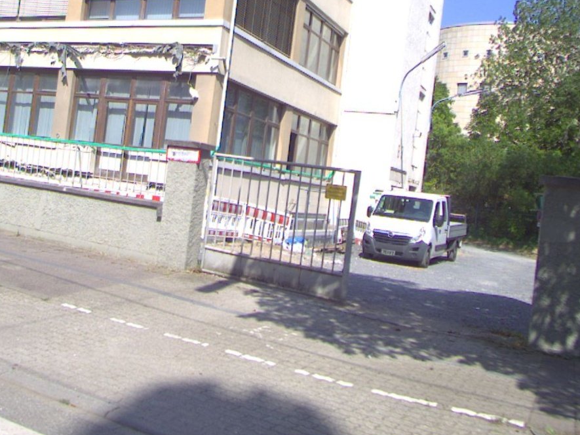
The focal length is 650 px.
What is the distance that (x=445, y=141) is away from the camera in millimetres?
48879

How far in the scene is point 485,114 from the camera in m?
55.9

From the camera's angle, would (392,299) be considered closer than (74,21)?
Yes

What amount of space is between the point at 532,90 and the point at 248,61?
63.5ft

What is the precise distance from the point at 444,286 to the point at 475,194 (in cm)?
3497

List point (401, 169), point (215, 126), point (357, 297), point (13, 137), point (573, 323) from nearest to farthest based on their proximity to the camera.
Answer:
point (573, 323)
point (357, 297)
point (215, 126)
point (13, 137)
point (401, 169)

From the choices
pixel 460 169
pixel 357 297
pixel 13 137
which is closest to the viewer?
pixel 357 297

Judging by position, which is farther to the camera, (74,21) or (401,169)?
(401,169)

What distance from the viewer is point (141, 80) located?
21467 mm

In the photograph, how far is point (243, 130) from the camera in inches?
903

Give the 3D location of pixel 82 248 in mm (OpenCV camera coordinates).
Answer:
(-3445, 507, 10444)

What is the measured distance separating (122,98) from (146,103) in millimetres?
1033

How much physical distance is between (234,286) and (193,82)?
1270 cm

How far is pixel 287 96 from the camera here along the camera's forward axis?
24.9m

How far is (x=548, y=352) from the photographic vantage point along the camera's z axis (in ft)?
25.6

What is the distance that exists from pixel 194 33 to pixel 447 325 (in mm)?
13993

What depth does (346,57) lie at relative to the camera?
30.6 meters

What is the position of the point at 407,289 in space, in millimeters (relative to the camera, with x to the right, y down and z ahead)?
(2104, 1253, 12453)

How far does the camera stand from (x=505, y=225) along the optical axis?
4122 cm

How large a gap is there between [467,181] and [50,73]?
32.9 metres

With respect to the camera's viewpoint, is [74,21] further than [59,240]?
Yes

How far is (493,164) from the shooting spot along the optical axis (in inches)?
1889

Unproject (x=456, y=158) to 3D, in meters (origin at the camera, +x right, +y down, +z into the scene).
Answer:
(12.04, -4.28, 49.63)
